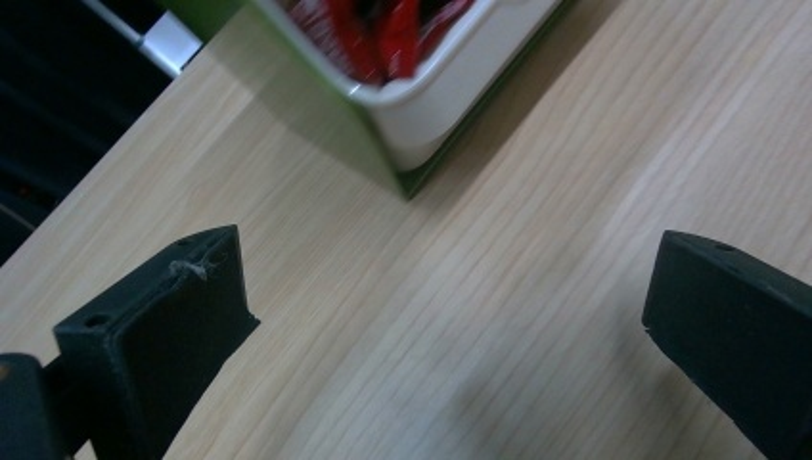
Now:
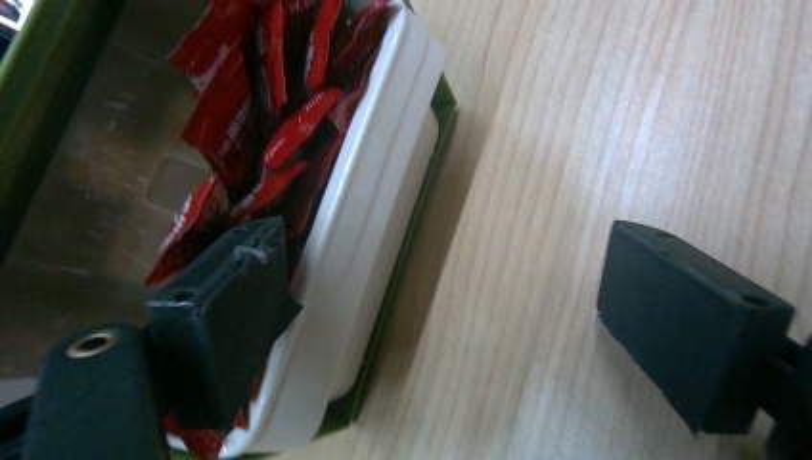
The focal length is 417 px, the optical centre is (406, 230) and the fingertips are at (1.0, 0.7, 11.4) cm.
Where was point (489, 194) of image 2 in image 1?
[618, 38]
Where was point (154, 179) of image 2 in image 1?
out of view
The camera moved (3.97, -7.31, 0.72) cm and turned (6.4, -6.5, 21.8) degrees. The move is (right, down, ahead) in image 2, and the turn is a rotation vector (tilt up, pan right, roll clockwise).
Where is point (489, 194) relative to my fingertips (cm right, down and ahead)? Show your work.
In image 1: (618, 38)
Lens distortion: small
Without the rotation = (618, 38) rotated by (-6.4, 6.5, -21.8) degrees = (586, 10)
Parallax in y = 10 - 194 = -184 px
Pixels from centre = 10 - 230 = -220 px
Depth = (focal length × move down - pixels from centre × move ahead) / parallax = (417 × (-7.31) - (-220) × 0.72) / (-184) = (-3048.27 - (-158.4)) / (-184) = -2889.87 / (-184) = 15.7 cm
Right of the camera = (x - centre x) × depth / focal length = (489 - 406) × 15.7 / 417 = 3.1 cm
Down from the camera = (y - centre y) × depth / focal length = (194 - 230) × 15.7 / 417 = -1.4 cm
From the fingertips = (right, down, depth) - fingertips = (3.1, -1.4, 15.7) - (1.0, 0.7, 11.4) = (2.1, -2.1, 4.3) cm
Between the fingers? no
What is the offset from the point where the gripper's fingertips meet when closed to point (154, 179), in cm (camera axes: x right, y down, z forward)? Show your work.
In image 1: out of view, so can't triangulate
Estimated depth ≈ 12.5 cm
Right of the camera = (x - centre x) × depth / focal length = (154 - 406) × 12.5 / 417 = -7.6 cm
Down from the camera = (y - centre y) × depth / focal length = (179 - 230) × 12.5 / 417 = -1.5 cm
From the fingertips = (right, down, depth) - fingertips = (-7.6, -1.5, 12.5) - (1.0, 0.7, 11.4) = (-8.6, -2.2, 1.1) cm
Between the fingers? no
